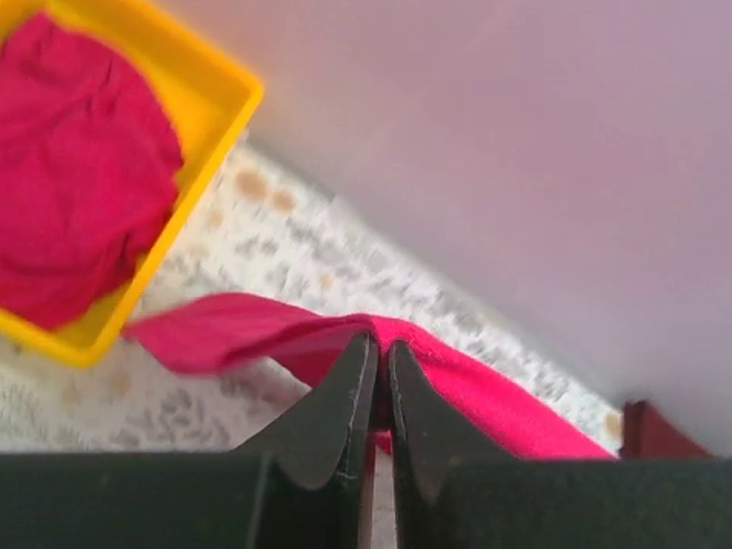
1. Of the two, the spot at pixel (608, 417) and the spot at pixel (203, 65), which one is farther back?
the spot at pixel (608, 417)
2. Can you tell how far the spot at pixel (113, 308) is from the camera? (in mm) No need to be exact.
529 mm
3. How far is the spot at pixel (477, 140) from me, looking through this camera? (in mm) No need to be exact.
645 mm
4. What is the distance between the camera and the spot at pixel (440, 160)? (in mm) No need to be exact.
678 mm
5. Compute the depth of the spot at pixel (274, 285) in camera coordinates. (in mm) No need to be exact.
647 mm
